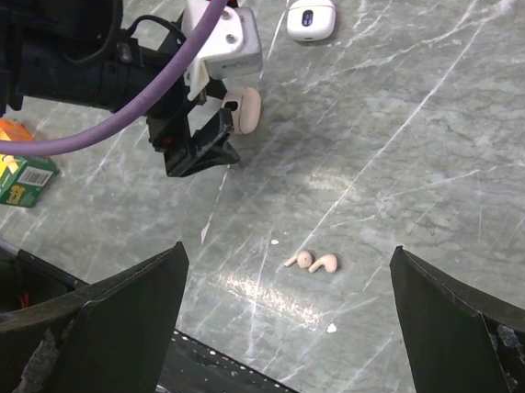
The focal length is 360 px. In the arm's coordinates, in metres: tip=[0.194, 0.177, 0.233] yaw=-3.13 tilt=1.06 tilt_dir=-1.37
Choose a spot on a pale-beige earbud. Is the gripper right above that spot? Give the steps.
Pale-beige earbud: at (328, 260)
Where the gripper would land: (368, 262)
Gap right in the image: about -0.037 m
Gap up in the image: about 0.002 m
Image right, in the arm's axes = (cos(yaw), sin(yaw)) = (cos(-3.13), sin(-3.13)) = (-1.000, -0.012)
Image up, in the arm's axes = (-sin(yaw), cos(yaw)) = (0.012, -1.000)
Move = gap right * image right + gap up * image up = -0.037 * (-1.000, -0.012) + 0.002 * (0.012, -1.000) = (0.037, -0.002) m
Goal = tip + move = (0.194, 0.177) + (0.037, -0.002) = (0.231, 0.175) m
Length of the move = sqrt(0.037^2 + (-0.002)^2) = 0.037 m
Lined up (within 0.02 m)? 0.037 >= 0.02, so no
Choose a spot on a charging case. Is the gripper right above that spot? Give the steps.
Charging case: at (310, 16)
Where the gripper would land: (368, 262)
Gap right in the image: about -0.052 m
Gap up in the image: about 0.264 m
Image right, in the arm's axes = (cos(yaw), sin(yaw)) = (cos(-3.13), sin(-3.13)) = (-1.000, -0.012)
Image up, in the arm's axes = (-sin(yaw), cos(yaw)) = (0.012, -1.000)
Move = gap right * image right + gap up * image up = -0.052 * (-1.000, -0.012) + 0.264 * (0.012, -1.000) = (0.055, -0.263) m
Goal = tip + move = (0.194, 0.177) + (0.055, -0.263) = (0.249, -0.086) m
Length of the move = sqrt(0.055^2 + (-0.263)^2) = 0.269 m
Lined up (within 0.02 m)? 0.269 >= 0.02, so no
